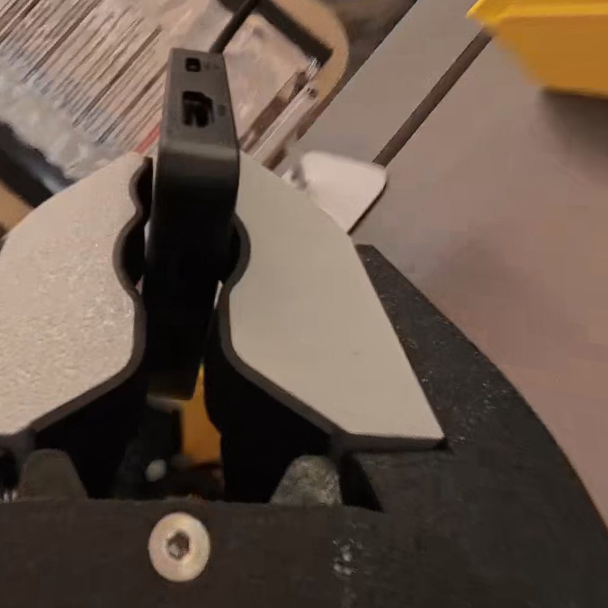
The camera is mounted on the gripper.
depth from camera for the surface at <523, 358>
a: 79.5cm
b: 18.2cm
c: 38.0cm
c

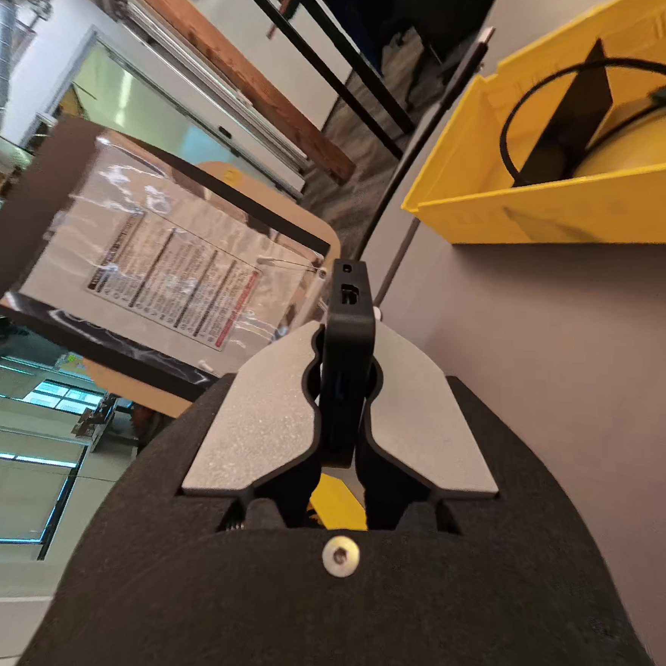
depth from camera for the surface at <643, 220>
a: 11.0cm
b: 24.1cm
b

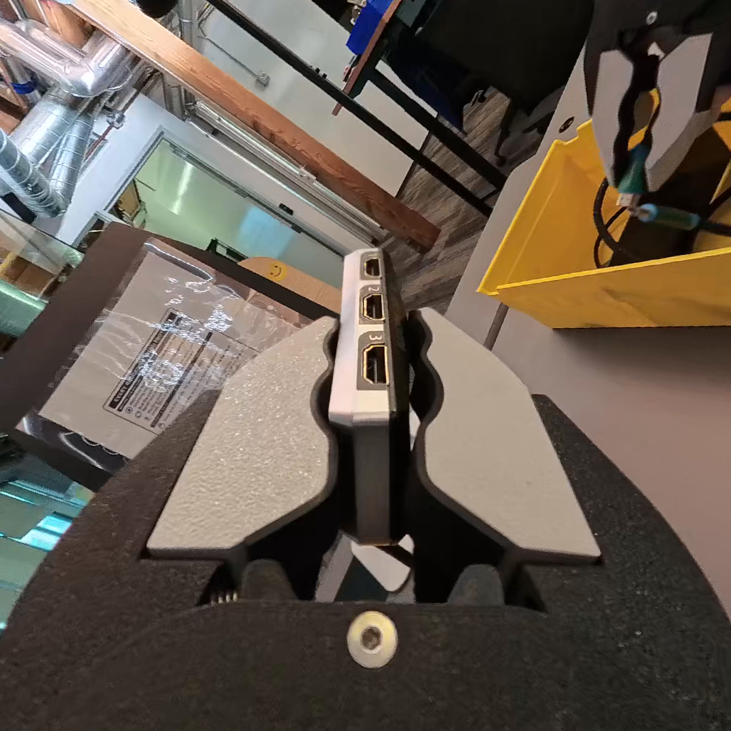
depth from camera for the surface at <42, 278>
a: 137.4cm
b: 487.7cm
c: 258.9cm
b

